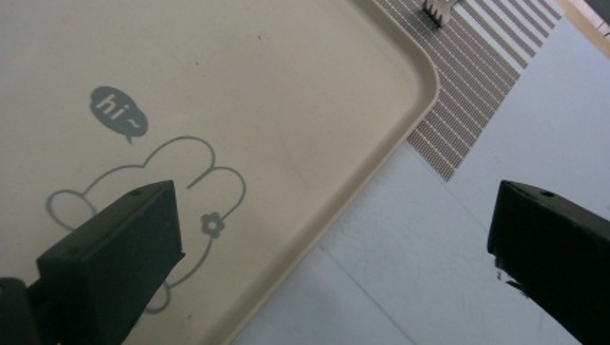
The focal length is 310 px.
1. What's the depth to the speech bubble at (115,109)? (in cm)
It's 15.2 cm away.
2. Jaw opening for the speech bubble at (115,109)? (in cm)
I'd put it at 1.7 cm.
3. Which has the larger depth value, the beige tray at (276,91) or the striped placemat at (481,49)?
The striped placemat is more distant.
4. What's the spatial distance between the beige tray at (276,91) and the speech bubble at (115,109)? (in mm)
It comes to 85 mm.
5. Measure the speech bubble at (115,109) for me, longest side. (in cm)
Roughly 3.2 cm.
